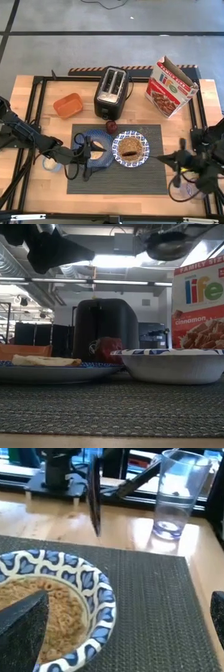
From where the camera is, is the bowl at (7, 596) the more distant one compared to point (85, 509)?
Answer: No
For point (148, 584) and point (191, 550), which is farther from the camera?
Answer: Point (191, 550)
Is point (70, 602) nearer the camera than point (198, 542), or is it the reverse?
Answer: Point (70, 602)
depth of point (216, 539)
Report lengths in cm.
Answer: 53.4 centimetres
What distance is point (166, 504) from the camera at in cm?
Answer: 47.1 centimetres
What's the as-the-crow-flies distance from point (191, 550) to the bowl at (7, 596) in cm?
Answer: 33.5 centimetres
